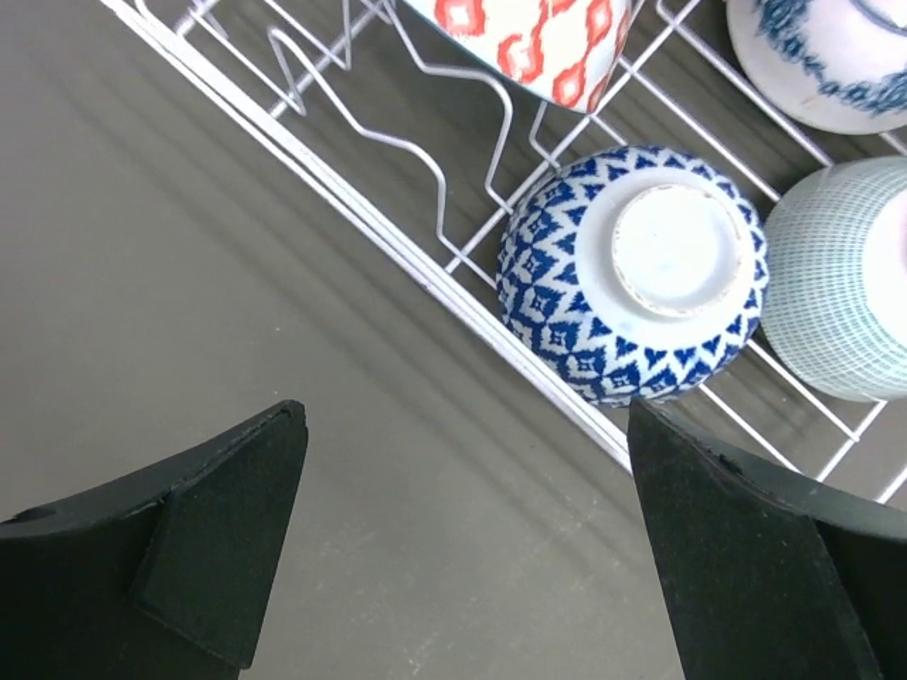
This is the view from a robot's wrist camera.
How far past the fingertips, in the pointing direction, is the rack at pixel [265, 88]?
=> about 194mm
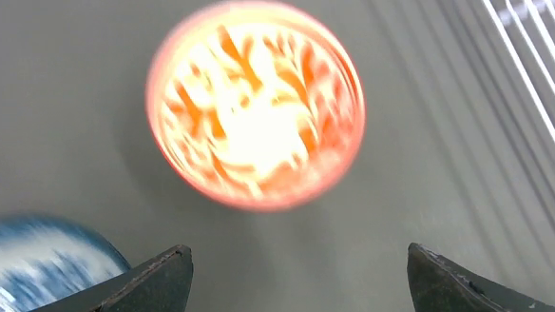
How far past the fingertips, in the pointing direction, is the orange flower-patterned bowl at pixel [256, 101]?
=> about 126mm
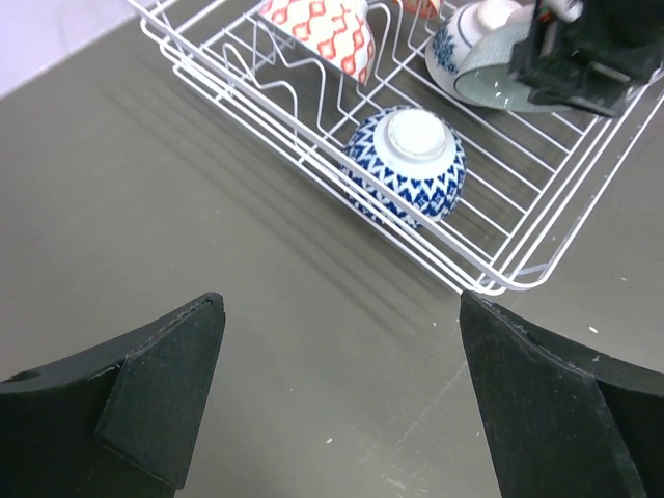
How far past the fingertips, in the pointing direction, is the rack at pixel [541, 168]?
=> about 249mm
